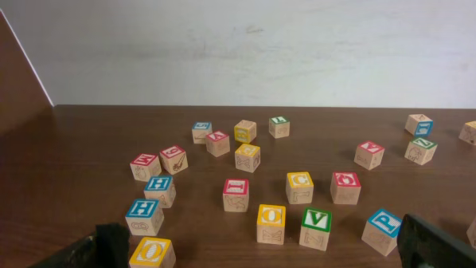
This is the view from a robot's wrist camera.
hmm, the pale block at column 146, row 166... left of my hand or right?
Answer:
Left
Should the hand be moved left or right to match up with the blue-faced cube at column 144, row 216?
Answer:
Left
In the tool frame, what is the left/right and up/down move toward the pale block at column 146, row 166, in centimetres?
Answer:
Left 15.5 centimetres; down 11.8 centimetres
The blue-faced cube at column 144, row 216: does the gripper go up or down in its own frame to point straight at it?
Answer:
Down
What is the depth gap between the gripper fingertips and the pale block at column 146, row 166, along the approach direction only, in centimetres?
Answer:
Approximately 24.4 centimetres
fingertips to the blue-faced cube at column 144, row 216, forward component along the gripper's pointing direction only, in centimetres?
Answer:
Approximately 14.9 centimetres
